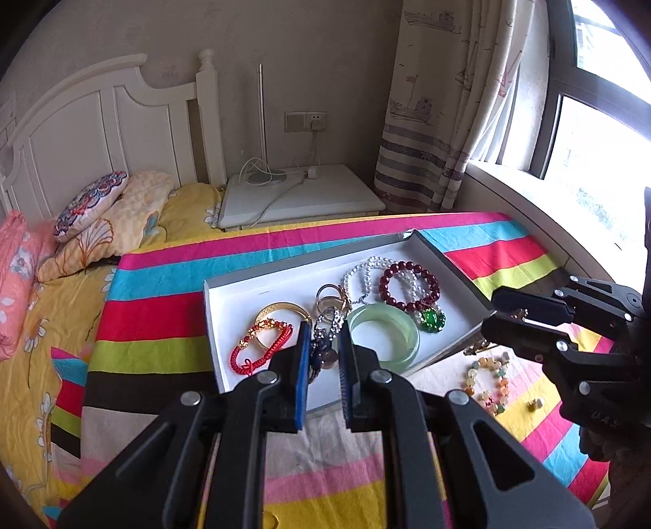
the spot at (409,339) observed depth: 23.1 centimetres
the spot at (265,167) to the spot at (496,338) dist: 99.7 centimetres
lens-to-spot at (496,338) distance: 11.0 centimetres
the spot at (414,358) depth estimate: 21.0 centimetres
the spot at (341,132) compared to the spot at (470,346), nearer: the spot at (470,346)
